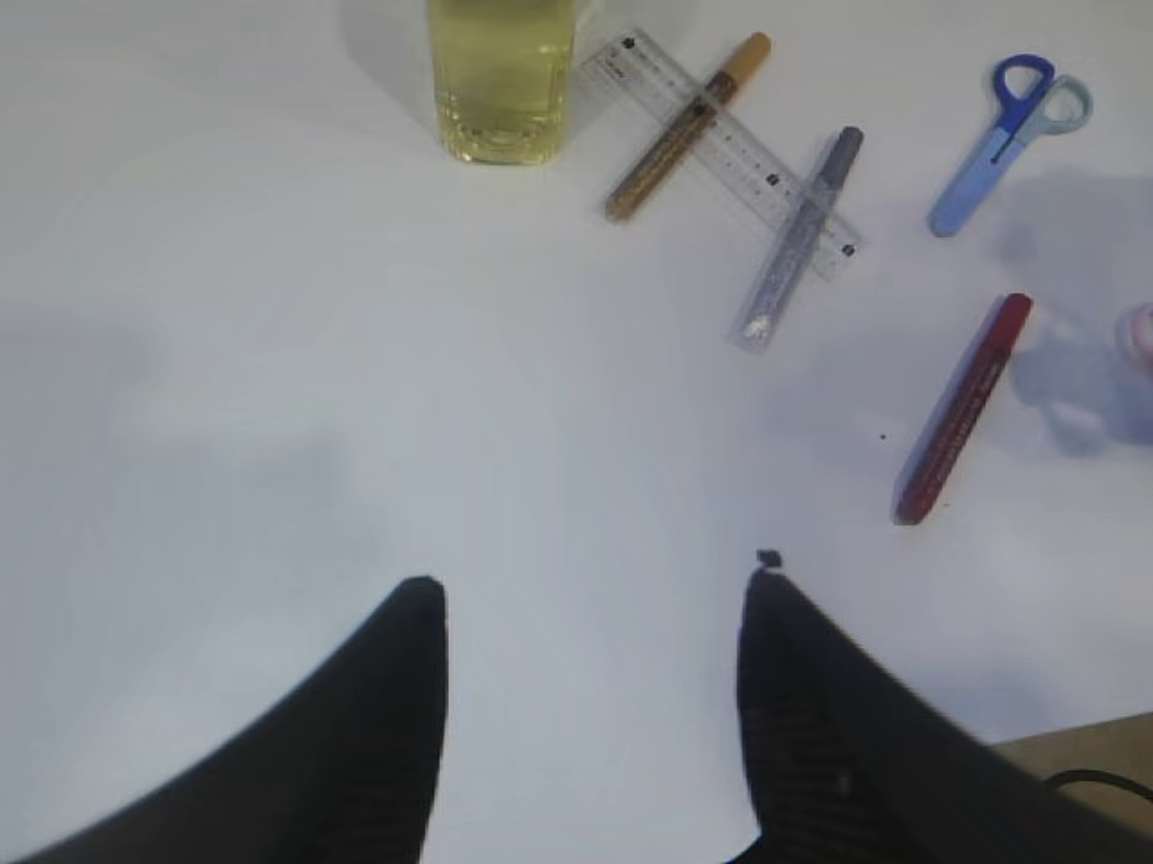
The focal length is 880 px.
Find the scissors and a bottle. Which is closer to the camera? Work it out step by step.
Scissors: at (1022, 121), depth ≈ 46.2 cm
Bottle: at (501, 53), depth ≈ 35.6 cm
Compare the depths: 35.6 < 46.2
Closer to the camera: bottle
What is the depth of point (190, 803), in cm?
6.9
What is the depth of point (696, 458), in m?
0.403
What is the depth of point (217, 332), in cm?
39.9
